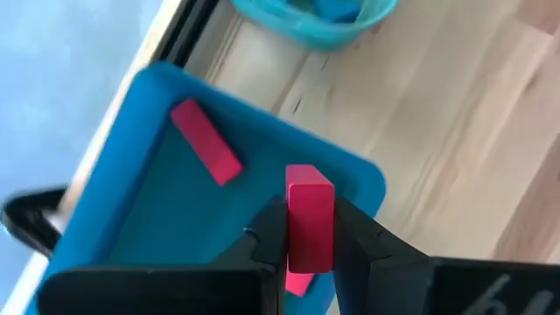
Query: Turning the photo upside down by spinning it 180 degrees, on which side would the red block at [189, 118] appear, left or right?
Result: right
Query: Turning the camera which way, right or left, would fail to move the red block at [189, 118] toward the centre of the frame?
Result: right
